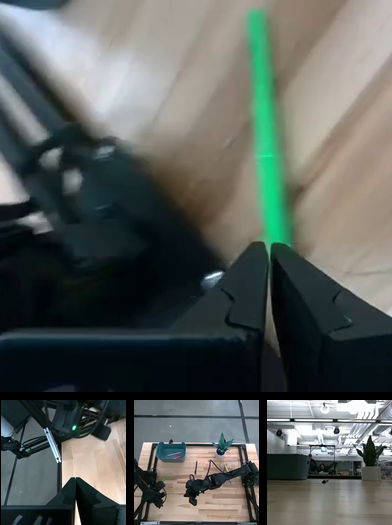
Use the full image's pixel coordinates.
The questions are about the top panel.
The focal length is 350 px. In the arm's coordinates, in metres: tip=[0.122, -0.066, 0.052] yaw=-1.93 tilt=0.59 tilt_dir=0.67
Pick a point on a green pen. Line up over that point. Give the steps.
Green pen: pixel (264, 142)
Spot straight below the gripper: (336, 230)
Error right in the image ≈ -0.039 m
Error up in the image ≈ 0.044 m
Image right, in the arm's axes = (cos(yaw), sin(yaw)) = (cos(-1.93), sin(-1.93)) = (-0.352, -0.936)
Image up, in the arm's axes = (-sin(yaw), cos(yaw)) = (0.936, -0.352)
Move = error right · image right + error up · image up = -0.039 · (-0.352, -0.936) + 0.044 · (0.936, -0.352) = (0.055, 0.021) m
Goal = tip + move = (0.122, -0.066) + (0.055, 0.021) = (0.177, -0.045) m
Distance to move = √(0.055² + 0.021²) = 0.059 m
Already lined up (within 0.02 m)? 0.059 ≥ 0.02, so no
